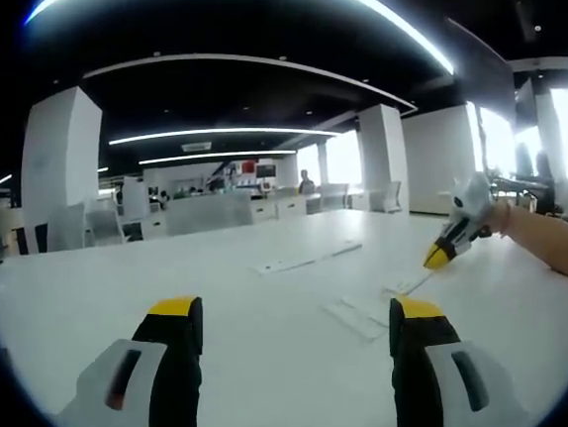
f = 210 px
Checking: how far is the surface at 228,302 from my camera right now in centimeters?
That's 30.3 cm.
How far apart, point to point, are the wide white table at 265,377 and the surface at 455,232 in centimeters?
38.5 cm
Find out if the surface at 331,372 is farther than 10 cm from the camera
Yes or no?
Yes
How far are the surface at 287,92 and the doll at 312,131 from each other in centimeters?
I don't see any doll in this image.
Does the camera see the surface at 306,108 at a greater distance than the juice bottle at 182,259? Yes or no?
I can't find the juice bottle in this picture.
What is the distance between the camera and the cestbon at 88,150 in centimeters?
No cestbon in view, so I can't say.
